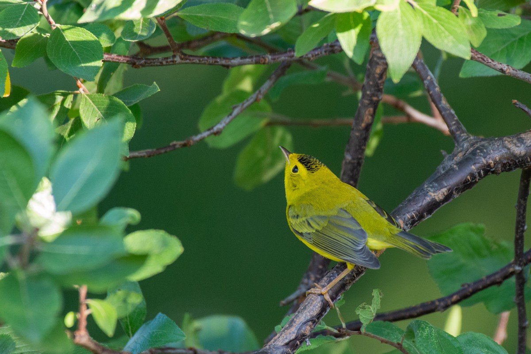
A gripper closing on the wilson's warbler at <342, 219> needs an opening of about 56 mm.
